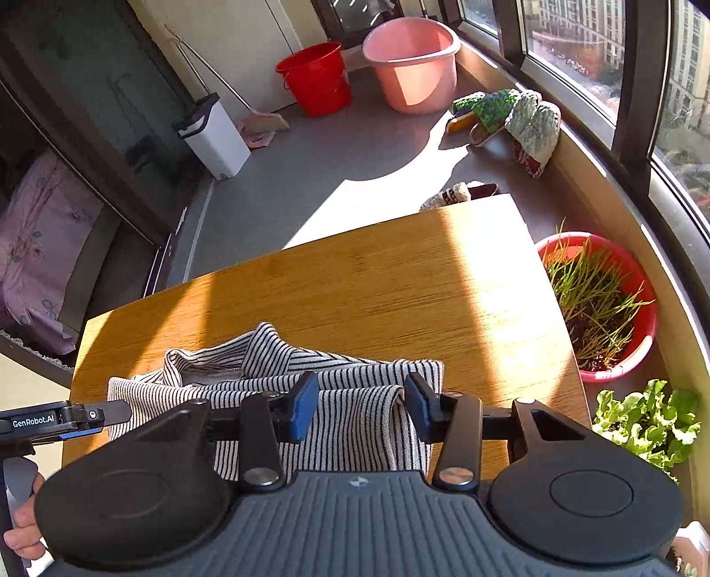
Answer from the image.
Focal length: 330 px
camera-nearest of the point at (599, 152) and the point at (136, 331): the point at (136, 331)
depth reading for the point at (490, 222): 24.5 centimetres
depth reading for the point at (201, 197): 139.1 centimetres
range to the point at (135, 82): 116.7 centimetres
dist the point at (490, 222) to the point at (201, 197): 148.8 centimetres
farther item, the point at (216, 68) vs the point at (527, 225): the point at (216, 68)
